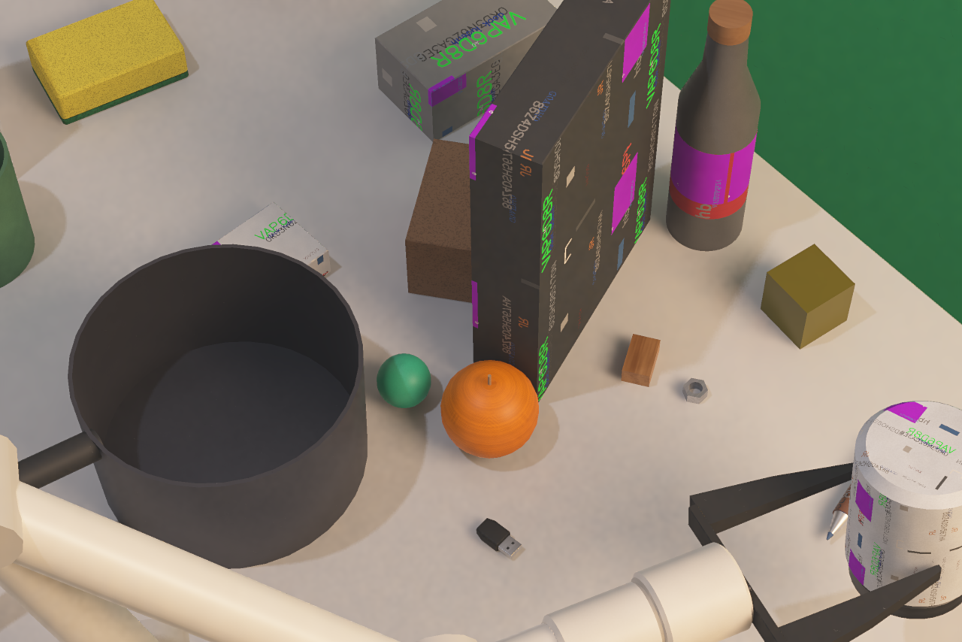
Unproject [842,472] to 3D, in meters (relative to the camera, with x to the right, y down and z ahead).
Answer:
(0.226, 0.095, 1.289)

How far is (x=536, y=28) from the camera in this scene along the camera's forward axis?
164.9 centimetres

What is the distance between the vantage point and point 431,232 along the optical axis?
1.522 meters

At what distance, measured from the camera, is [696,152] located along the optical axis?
1.505 metres

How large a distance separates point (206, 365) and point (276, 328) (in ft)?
0.196

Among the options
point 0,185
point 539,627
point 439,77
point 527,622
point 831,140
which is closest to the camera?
point 539,627

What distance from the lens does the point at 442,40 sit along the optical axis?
1.642 metres

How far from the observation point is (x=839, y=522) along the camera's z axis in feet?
4.722

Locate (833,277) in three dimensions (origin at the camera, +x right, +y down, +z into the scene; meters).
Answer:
(0.259, -0.032, 1.520)

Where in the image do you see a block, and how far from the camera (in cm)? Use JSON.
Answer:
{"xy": [807, 296], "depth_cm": 151.0}

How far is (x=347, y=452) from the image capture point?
4.624 ft

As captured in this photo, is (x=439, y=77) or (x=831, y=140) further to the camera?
(x=831, y=140)

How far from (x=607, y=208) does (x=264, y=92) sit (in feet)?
1.183

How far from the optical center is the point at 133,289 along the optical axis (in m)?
1.451

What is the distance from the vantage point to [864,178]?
209.1 cm

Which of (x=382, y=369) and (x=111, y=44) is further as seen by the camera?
(x=111, y=44)

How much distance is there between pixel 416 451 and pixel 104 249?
0.308 metres

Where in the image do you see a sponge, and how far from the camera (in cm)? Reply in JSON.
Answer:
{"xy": [107, 59], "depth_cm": 166.9}

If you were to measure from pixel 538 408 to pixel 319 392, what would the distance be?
167 mm
